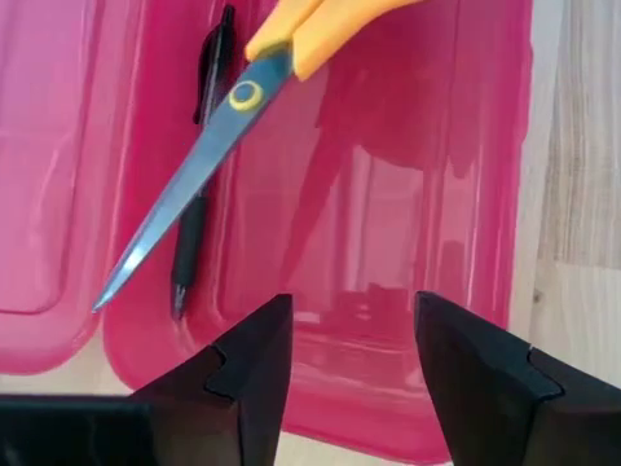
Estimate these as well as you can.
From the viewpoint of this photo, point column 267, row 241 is 19 cm away.
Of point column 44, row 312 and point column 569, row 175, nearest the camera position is point column 569, row 175.
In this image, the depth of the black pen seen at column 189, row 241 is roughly 19 cm.
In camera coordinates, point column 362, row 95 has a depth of 19 cm.
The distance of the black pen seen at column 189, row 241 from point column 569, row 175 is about 16 cm.
